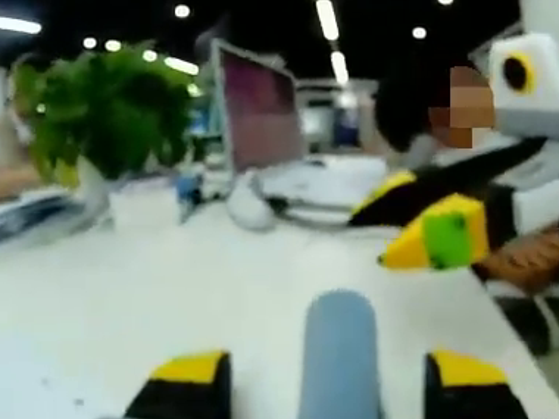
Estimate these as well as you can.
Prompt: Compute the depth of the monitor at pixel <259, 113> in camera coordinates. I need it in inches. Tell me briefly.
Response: It's about 22.4 inches away.

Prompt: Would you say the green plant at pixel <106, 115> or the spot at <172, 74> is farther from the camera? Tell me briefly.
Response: The spot at <172, 74> is the more distant one.

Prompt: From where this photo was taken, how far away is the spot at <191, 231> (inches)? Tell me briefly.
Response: The camera is 14.2 inches from the spot at <191, 231>.

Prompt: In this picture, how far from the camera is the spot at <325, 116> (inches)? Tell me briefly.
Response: About 213.0 inches from the camera.

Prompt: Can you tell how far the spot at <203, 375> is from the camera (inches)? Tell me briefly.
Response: Estimated at 3.6 inches.

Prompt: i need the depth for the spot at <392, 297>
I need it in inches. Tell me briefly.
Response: It's roughly 7.6 inches from the lens.

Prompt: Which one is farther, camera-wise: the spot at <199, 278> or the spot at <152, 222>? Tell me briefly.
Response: Looks like the spot at <152, 222>.

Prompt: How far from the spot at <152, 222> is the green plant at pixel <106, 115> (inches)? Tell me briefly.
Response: approx 5.8 inches

